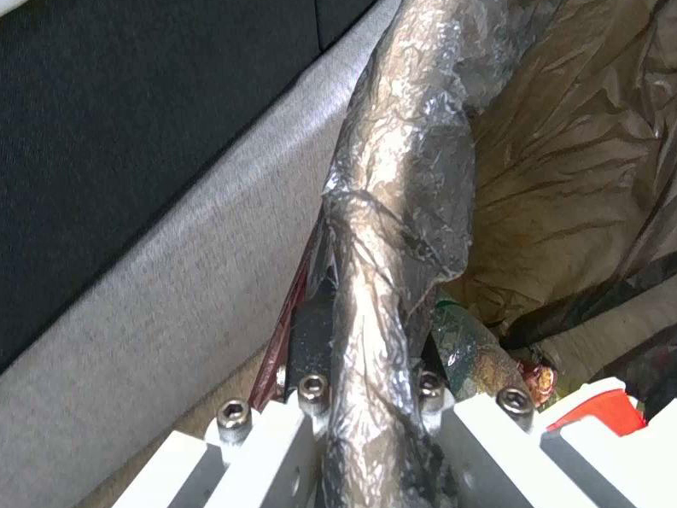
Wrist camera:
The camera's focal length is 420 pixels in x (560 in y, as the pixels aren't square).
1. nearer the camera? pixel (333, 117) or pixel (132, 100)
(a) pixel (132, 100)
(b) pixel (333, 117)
a
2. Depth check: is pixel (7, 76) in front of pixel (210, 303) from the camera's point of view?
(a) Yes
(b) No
a
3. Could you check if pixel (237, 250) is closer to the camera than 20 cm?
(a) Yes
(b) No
b
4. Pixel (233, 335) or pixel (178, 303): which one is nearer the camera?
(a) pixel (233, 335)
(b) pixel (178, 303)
b
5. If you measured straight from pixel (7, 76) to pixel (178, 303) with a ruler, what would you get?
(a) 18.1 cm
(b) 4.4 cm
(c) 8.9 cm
a
